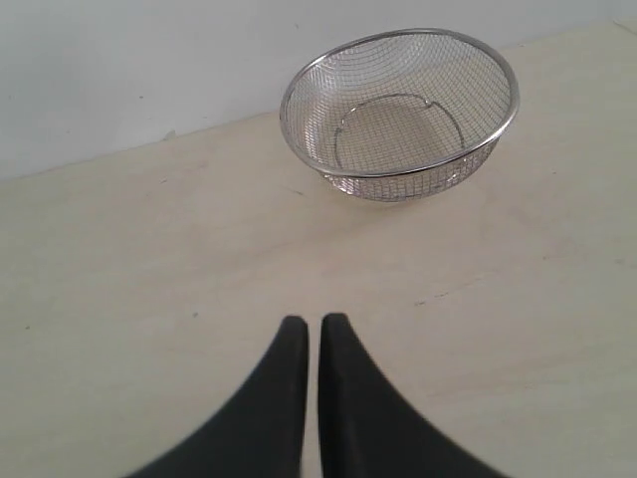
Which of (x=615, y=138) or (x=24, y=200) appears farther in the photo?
(x=24, y=200)

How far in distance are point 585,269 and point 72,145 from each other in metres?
0.642

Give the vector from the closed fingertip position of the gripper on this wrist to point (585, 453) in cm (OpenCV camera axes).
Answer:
(13.1, 8.3, 12.1)

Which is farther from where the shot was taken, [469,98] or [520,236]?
[469,98]

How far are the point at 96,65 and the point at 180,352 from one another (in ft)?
1.354

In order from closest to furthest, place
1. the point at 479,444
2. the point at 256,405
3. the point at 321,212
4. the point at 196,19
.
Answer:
the point at 256,405
the point at 479,444
the point at 321,212
the point at 196,19

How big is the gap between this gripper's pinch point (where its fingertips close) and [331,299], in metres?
0.247

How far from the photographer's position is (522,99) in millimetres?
524

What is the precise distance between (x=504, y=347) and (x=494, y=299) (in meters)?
0.038

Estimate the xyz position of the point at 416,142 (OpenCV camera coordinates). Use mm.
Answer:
(101, -77, 499)

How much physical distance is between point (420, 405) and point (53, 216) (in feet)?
1.632

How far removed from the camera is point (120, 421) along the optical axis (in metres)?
0.328

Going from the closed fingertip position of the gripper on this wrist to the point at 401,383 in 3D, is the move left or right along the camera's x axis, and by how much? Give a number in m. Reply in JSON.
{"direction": "right", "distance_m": 0.052}

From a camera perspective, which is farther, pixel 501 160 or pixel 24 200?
pixel 24 200

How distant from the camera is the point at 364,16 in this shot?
0.592 meters

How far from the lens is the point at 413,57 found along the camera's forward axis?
588mm

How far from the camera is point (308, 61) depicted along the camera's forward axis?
2.047 feet

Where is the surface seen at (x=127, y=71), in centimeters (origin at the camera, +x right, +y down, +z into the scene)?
(-23.5, -18.3, 61.5)

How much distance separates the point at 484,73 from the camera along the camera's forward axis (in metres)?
0.479

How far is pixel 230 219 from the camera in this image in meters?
0.488

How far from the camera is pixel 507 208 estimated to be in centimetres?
39.4

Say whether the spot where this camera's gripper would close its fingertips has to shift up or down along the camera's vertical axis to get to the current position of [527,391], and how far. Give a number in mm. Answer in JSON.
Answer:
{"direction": "down", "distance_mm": 63}

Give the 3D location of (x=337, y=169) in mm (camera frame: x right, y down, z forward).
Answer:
(17, -39, 391)

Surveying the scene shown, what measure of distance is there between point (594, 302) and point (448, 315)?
0.088 metres

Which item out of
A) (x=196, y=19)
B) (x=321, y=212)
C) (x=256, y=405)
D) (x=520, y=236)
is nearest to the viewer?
(x=256, y=405)

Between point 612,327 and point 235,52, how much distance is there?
500 millimetres

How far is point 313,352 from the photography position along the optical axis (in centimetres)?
9.9
